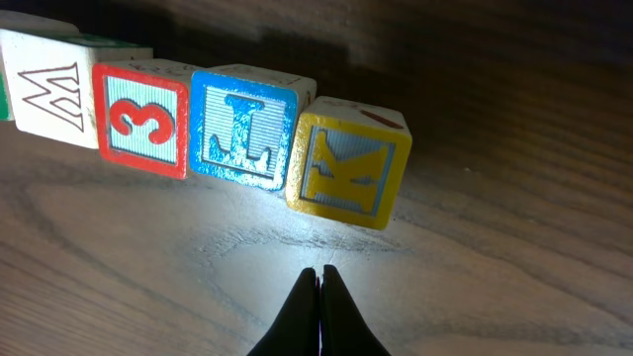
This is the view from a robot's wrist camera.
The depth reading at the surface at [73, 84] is 4 inches.
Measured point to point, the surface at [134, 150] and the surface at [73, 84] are 1 inch apart.
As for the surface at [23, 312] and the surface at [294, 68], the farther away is the surface at [23, 312].
